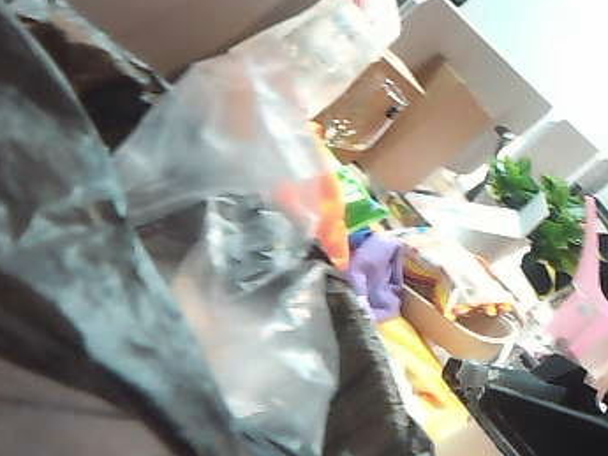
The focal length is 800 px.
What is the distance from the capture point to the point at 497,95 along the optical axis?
179.5 centimetres

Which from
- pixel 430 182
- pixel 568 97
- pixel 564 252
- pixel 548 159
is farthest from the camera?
pixel 568 97

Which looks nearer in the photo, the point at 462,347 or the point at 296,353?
the point at 296,353

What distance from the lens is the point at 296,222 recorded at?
0.258m

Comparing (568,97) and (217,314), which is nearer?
(217,314)

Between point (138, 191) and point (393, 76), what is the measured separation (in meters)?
0.867

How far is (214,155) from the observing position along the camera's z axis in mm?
241

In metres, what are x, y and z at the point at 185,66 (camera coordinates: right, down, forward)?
(-0.138, -0.191, 0.949)

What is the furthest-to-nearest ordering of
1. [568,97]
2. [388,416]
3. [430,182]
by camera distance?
[568,97] > [430,182] > [388,416]

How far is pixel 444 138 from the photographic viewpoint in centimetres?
143.5

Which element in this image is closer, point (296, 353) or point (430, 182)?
point (296, 353)

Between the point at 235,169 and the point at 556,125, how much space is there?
2433mm

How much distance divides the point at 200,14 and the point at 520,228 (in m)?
0.858

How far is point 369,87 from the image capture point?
40.85 inches

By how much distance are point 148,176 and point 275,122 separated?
2.11 inches

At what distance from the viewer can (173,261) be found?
25.1cm

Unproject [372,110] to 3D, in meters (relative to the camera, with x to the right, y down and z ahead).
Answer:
(0.090, -0.157, 1.050)

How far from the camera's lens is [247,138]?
231mm

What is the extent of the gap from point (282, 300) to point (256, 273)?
0.015 metres

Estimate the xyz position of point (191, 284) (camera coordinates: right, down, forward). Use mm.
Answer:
(-33, 16, 244)

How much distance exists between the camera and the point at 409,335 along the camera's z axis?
3.417 ft

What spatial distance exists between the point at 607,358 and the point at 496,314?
0.466 m

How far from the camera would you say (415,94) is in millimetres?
1122
